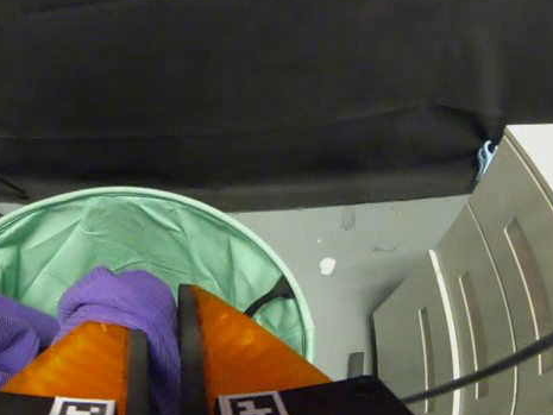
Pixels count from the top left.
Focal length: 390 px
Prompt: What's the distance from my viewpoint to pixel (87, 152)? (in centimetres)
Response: 84.3

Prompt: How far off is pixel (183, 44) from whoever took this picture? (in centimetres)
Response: 62.9

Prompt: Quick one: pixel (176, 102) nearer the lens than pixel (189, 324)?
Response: no

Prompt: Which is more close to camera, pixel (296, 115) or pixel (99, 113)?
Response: pixel (99, 113)

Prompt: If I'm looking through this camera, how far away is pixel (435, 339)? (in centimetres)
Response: 46.2

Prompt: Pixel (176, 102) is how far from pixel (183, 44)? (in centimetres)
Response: 15.9

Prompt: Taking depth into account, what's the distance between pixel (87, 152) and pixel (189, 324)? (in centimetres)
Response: 86.6

